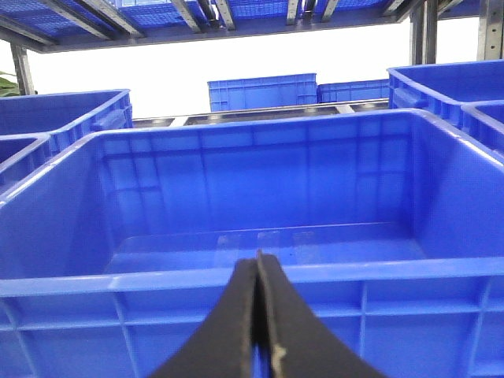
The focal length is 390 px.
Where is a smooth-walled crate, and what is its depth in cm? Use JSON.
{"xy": [24, 110], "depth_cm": 83.9}
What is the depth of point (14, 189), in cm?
35.5
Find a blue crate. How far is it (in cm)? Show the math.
Pixel: (289, 90)
Edge pixels: (209, 96), (315, 88)
Size in the image = √((315 − 209)² + (96 − 88)²) = 106 px
True size ≈ 42.7 cm
Distance from the camera = focal length × true size / size in the image = 390 × 42.7 / 106 = 157.1 cm
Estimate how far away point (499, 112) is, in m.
0.482
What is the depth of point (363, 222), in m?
0.546
